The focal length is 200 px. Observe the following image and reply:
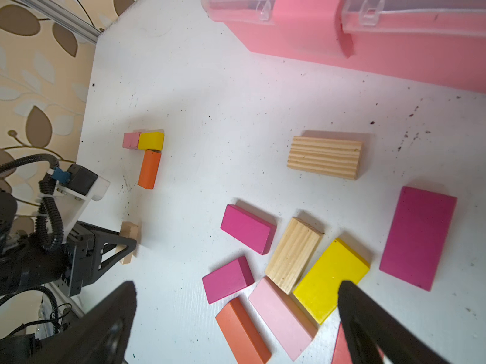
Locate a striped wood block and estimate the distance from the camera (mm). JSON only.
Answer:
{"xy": [324, 157], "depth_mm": 185}

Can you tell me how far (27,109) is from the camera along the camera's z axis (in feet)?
1.83

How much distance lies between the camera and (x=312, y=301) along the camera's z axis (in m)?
0.18

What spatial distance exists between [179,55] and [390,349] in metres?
0.41

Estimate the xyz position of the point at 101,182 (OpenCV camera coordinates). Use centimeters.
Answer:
(-21.0, 0.0, 29.0)

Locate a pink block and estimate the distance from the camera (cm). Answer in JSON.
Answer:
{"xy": [132, 140], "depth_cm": 38.4}

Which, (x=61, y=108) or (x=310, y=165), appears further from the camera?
(x=61, y=108)

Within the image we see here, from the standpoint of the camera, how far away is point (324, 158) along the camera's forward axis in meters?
0.18

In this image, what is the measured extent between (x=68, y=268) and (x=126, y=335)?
9.48 inches

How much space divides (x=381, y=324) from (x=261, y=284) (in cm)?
14.0

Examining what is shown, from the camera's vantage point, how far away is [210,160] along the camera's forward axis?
27.9 cm

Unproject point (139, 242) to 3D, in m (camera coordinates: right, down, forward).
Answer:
(-0.177, 0.096, 0.342)

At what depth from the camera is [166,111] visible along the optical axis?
1.146 feet

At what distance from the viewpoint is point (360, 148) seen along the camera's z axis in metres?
0.17

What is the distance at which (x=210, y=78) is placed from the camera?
29.9 centimetres

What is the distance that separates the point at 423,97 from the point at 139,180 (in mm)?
369

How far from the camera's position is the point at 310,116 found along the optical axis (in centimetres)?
21.1

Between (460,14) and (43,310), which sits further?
(43,310)

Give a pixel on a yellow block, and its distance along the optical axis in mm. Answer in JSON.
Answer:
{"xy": [151, 140], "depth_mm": 342}

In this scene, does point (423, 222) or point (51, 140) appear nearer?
point (423, 222)
